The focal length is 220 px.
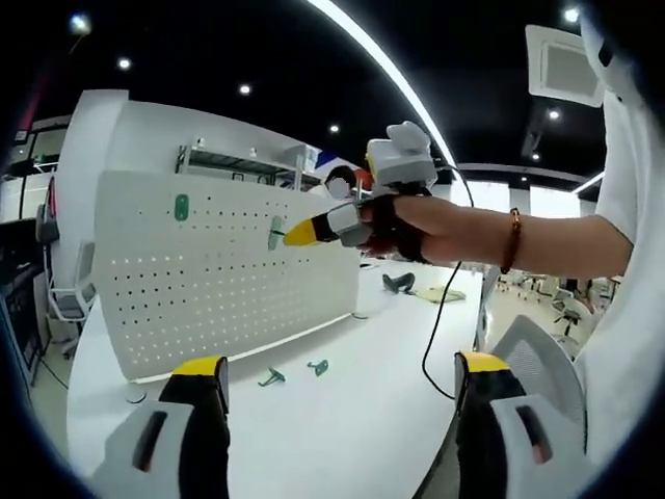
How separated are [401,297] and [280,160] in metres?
3.057

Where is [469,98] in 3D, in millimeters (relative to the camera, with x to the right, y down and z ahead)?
(1841, -2195, 2078)

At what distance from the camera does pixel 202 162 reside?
2086 mm

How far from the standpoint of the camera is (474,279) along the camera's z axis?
1.425 m

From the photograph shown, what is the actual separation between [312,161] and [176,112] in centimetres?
215.5

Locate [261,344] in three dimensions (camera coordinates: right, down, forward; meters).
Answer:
(-0.179, 0.209, 0.461)

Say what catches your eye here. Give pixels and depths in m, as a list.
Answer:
- counter (343, 425): 0.261 m

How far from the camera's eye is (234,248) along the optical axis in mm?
390

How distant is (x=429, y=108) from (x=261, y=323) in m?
3.600

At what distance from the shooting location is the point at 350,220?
0.688ft

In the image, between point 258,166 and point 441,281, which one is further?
point 258,166

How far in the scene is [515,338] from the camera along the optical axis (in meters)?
0.281

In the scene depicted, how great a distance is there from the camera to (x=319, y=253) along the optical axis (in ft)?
1.914

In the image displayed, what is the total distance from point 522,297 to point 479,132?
3490mm

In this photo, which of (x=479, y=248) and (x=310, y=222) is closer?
(x=479, y=248)

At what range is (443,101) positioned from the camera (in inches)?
92.20

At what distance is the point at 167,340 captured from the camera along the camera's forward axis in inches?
11.33

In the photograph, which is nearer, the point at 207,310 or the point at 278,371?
the point at 207,310
